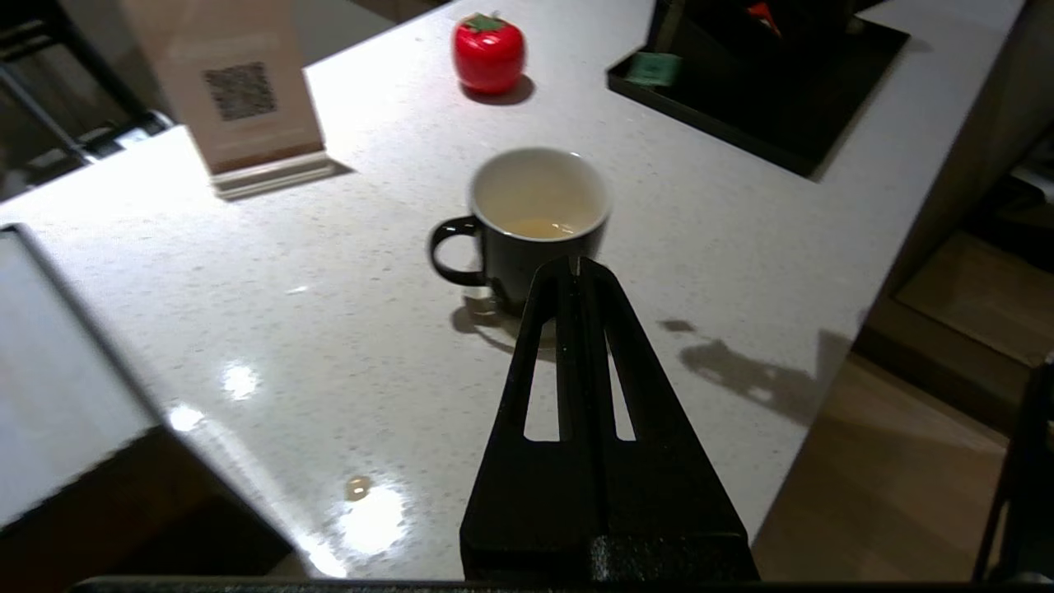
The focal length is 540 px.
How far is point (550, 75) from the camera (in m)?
0.611
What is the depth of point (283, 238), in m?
0.438
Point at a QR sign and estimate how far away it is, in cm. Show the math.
Position in the image: (240, 85)
Opposite edges: (235, 66), (245, 117)
Size in the image = √((245 - 235)² + (117 - 66)²) = 52 px
Physical size ≈ 3.9 cm
Depth = focal length · physical size / size in the image = 540 · 3.9 / 52 = 40.5 cm
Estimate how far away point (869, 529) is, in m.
1.140
